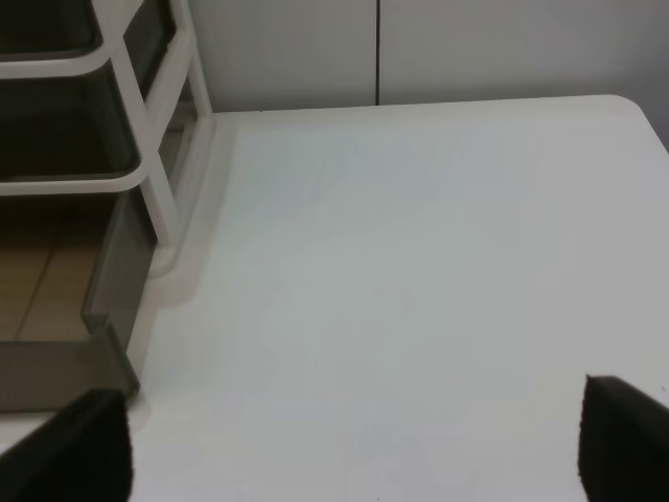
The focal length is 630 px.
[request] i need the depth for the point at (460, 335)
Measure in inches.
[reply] 17 inches
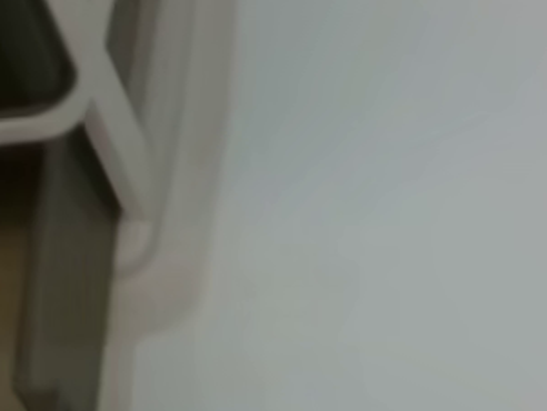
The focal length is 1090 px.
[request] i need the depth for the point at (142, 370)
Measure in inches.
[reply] 17 inches
